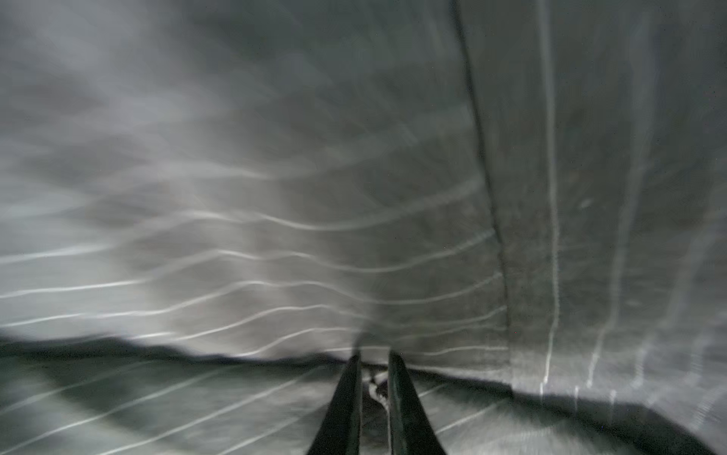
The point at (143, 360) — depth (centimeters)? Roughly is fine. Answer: 10 cm
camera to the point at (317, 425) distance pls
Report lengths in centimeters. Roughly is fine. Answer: 10 cm
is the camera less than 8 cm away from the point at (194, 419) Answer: No
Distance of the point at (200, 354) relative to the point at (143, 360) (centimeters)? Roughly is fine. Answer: 2 cm
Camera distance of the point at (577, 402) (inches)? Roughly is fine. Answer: 4 in
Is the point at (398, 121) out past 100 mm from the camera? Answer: No
